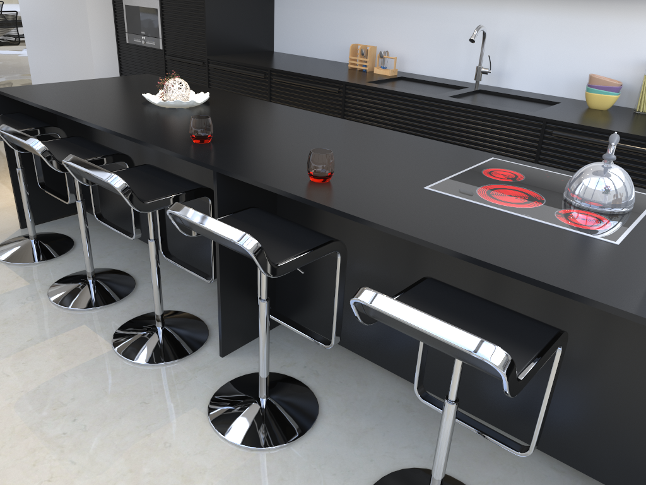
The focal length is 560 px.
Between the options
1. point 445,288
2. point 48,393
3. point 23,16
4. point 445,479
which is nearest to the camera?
point 445,288

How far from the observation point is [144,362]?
2339mm

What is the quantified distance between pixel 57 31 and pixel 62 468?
5.30 m

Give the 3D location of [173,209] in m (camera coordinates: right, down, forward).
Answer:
(-0.45, -0.10, 1.70)

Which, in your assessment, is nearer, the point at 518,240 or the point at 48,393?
the point at 518,240

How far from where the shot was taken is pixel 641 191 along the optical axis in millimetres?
2039

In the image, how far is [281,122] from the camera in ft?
9.00

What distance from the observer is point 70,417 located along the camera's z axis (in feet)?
6.73

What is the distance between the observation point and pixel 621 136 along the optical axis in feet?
9.65

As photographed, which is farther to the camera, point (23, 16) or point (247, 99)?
point (23, 16)

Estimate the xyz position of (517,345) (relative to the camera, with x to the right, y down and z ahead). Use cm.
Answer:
(46, 24, 131)

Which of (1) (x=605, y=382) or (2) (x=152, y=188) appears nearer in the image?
(1) (x=605, y=382)

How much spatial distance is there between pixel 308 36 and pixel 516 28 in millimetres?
1935

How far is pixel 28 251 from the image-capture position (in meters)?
3.14

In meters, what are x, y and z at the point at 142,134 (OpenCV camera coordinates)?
(-0.78, -0.46, 2.41)

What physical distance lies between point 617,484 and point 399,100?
2657mm

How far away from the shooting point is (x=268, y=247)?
1.73 meters

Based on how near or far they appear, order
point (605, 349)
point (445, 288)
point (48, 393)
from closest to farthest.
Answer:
point (445, 288)
point (605, 349)
point (48, 393)

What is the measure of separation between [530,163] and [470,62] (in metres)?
2.14

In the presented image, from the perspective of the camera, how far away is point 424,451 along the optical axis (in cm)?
199

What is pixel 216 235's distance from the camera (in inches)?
65.9

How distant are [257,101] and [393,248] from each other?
5.04 ft

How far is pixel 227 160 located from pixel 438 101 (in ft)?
6.16
